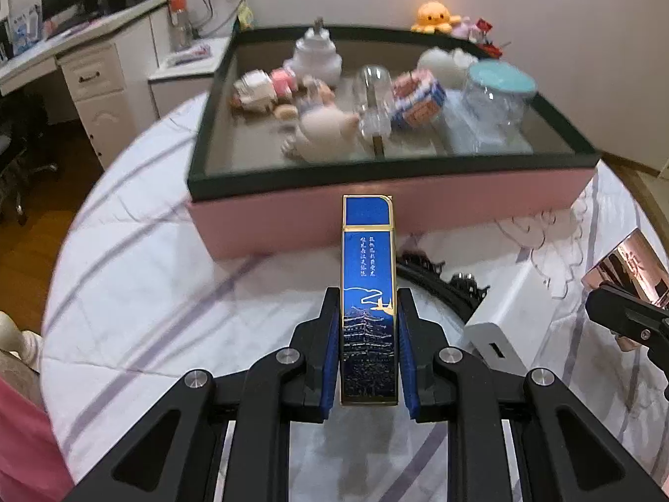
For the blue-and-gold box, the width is 19 mm.
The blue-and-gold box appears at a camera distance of 102 mm.
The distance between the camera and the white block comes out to 119 mm.
